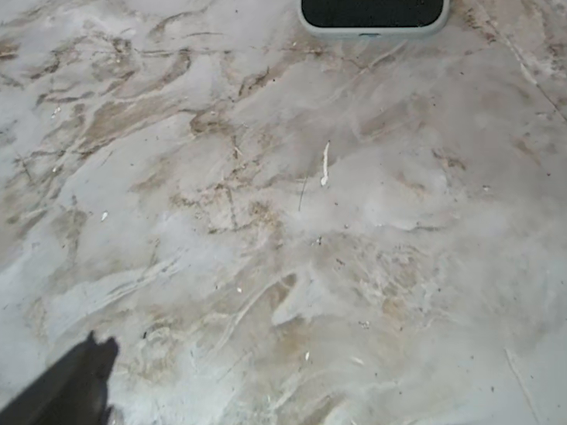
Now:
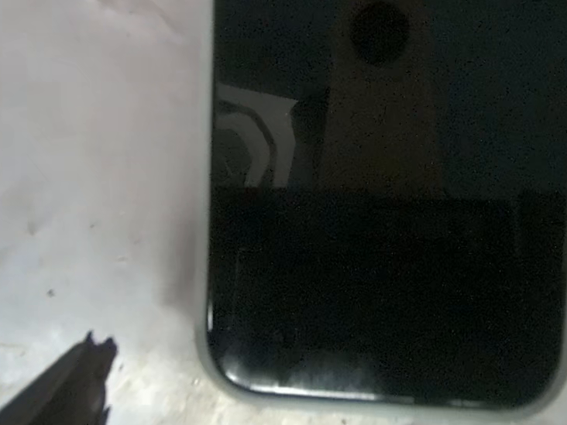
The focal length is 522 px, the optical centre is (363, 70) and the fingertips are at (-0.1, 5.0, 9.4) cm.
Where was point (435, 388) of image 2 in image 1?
[392, 21]
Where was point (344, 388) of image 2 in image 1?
[355, 24]
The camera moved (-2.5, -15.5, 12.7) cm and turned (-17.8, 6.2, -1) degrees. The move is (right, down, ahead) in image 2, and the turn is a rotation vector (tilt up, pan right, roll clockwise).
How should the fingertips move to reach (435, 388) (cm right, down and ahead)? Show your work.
Same point in image 1: (392, 21)
Lens distortion: small
Corrected for the turn = (392, 21) rotated by (17.8, -6.2, 1) degrees = (337, -153)
Shift in y = -153 − 388 = -541 px
Pixels from centre = -153 − 70 = -223 px
Depth = (focal length × move down − pixels from centre × move ahead) / shift = (522 × (-15.5) − (-223) × 12.7) / (-541) = (-8091 − (-2832.1)) / (-541) = -5258.9 / (-541) = 9.7 cm
Right of the camera ≈ 1.3 cm
Down from the camera ≈ 5.5 cm
Offset = (right, down, depth) − fingertips = (1.3, 5.5, 9.7) − (-0.1, 5.0, 9.4) = (1.4, 0.5, 0.3) cm
Is that point where the fingertips would close? yes
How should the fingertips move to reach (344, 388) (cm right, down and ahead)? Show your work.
Same point in image 1: (355, 24)
Lens distortion: small
Corrected for the turn = (355, 24) rotated by (17.8, -6.2, 1) degrees = (297, -152)
Shift in y = -152 − 388 = -540 px
Pixels from centre = -152 − 70 = -222 px
Depth = (focal length × move down − pixels from centre × move ahead) / shift = (522 × (-15.5) − (-222) × 12.7) / (-540) = (-8091 − (-2819.4)) / (-540) = -5271.6 / (-540) = 9.8 cm
Right of the camera ≈ -0.4 cm
Down from the camera ≈ 5.6 cm
Offset = (right, down, depth) − fingertips = (-0.4, 5.6, 9.8) − (-0.1, 5.0, 9.4) = (-0.3, 0.6, 0.4) cm
Is that point where the fingertips would close? yes
